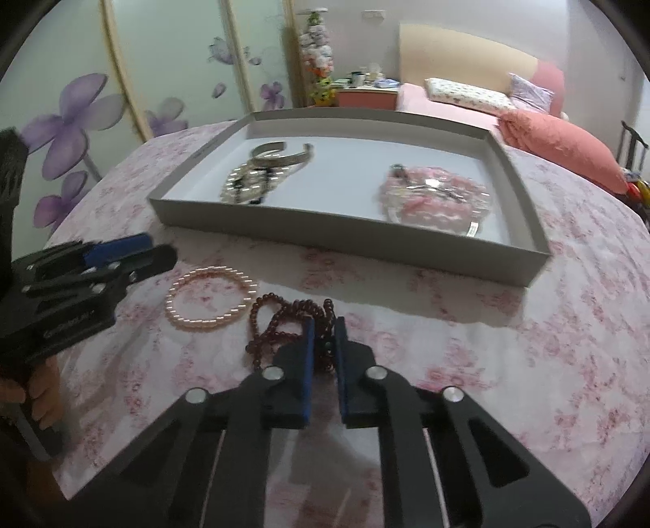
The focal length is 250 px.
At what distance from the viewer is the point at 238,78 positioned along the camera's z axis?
1.147m

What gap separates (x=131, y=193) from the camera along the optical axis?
0.282 metres

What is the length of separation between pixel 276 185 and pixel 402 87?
1870 mm

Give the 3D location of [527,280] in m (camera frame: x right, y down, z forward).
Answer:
(0.133, 0.010, 0.124)

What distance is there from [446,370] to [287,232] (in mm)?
127

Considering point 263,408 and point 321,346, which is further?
point 321,346

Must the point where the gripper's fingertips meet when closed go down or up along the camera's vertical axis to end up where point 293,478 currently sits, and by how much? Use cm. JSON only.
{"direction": "down", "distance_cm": 6.3}

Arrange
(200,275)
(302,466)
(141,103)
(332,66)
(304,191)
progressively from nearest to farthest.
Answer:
(302,466), (200,275), (304,191), (141,103), (332,66)

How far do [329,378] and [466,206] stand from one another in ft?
0.500

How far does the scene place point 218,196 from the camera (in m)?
0.226

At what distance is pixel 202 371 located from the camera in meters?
0.121

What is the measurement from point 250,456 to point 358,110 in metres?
0.328

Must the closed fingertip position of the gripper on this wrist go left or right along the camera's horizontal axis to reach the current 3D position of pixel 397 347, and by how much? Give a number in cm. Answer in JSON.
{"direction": "right", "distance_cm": 3.8}

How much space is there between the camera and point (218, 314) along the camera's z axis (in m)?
0.144

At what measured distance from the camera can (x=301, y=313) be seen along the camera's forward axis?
136 millimetres

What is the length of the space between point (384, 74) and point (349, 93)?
16.47 inches

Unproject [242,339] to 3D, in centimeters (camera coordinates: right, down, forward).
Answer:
(-4.6, 4.2, 13.2)

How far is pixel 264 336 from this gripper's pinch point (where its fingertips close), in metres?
0.034

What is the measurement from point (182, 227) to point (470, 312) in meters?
0.240

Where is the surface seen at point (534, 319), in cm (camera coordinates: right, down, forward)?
(13.5, 3.5, 11.5)

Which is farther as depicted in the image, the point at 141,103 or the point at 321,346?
the point at 141,103

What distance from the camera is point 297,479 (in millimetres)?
84

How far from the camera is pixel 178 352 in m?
0.129

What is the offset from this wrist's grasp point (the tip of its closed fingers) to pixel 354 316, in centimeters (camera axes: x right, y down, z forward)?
(1.6, -0.8, 0.7)

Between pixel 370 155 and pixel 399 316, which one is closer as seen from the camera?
pixel 399 316

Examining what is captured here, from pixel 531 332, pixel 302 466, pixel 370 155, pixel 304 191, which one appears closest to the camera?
pixel 302 466

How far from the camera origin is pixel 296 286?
152 mm
